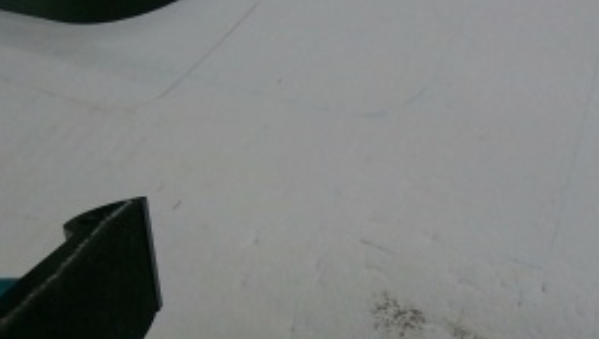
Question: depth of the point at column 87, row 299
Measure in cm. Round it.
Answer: 7

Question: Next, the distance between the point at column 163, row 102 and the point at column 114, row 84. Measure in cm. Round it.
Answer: 4

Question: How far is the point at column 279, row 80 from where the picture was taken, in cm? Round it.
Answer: 27

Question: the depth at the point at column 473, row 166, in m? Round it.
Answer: 0.20

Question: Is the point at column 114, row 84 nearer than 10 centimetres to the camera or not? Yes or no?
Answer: No

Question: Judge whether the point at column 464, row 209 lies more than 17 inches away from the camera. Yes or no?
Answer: No

